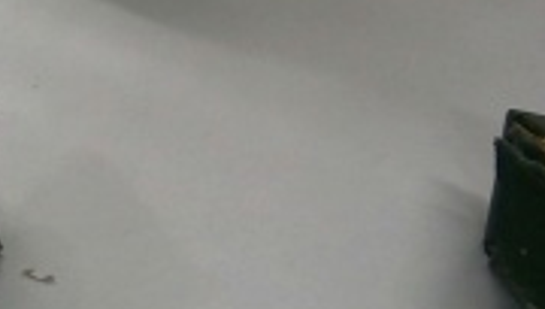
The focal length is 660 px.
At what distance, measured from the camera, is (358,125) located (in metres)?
0.12

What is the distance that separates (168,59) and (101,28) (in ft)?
0.05

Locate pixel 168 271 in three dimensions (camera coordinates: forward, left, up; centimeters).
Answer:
(10.3, 1.6, -1.8)

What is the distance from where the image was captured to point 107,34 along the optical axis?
0.12 meters

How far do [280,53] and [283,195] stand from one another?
0.098 ft

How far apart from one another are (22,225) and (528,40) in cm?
10.0

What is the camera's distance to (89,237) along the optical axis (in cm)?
10.4

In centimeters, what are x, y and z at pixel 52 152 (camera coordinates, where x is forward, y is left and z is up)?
(11.0, 3.8, 0.0)

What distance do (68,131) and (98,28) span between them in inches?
0.94

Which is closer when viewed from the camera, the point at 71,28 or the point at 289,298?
the point at 289,298

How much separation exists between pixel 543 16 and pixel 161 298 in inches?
3.69

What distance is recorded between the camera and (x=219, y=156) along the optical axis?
11.4 centimetres

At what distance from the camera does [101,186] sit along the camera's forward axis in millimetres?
108

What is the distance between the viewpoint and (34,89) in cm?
11.6

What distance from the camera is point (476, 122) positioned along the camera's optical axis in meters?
0.12

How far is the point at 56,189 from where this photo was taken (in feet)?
0.35

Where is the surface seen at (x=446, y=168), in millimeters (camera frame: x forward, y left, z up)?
(118, -29, -2)

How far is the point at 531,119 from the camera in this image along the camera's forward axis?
9.0 cm

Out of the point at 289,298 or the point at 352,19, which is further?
the point at 352,19
